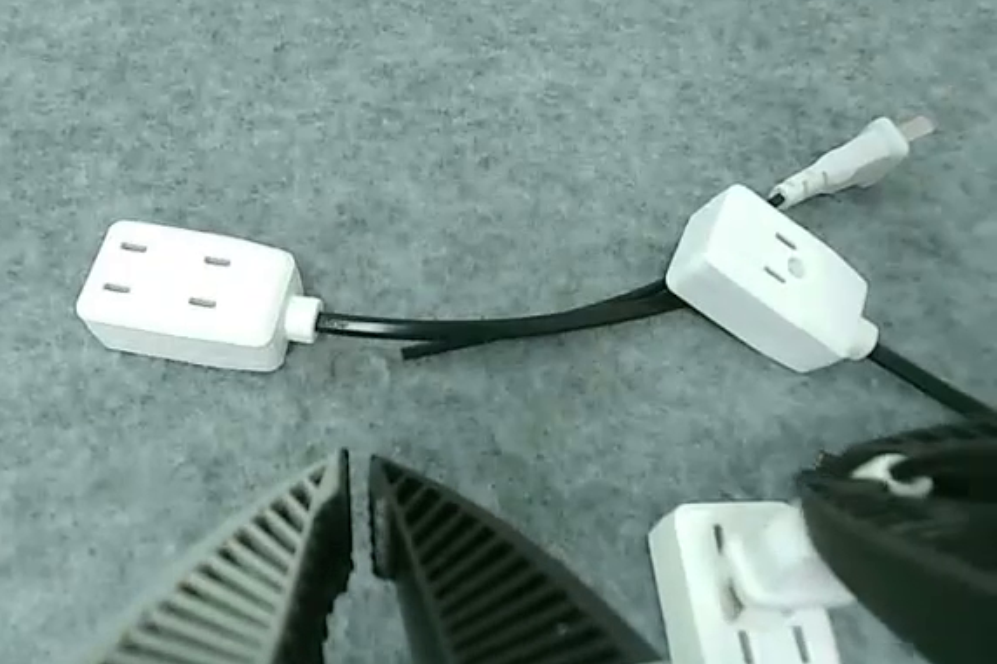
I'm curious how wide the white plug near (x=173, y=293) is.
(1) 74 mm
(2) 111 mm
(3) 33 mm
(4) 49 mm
3
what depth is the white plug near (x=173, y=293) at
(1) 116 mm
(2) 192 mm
2
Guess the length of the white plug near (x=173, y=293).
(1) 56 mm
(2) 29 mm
1
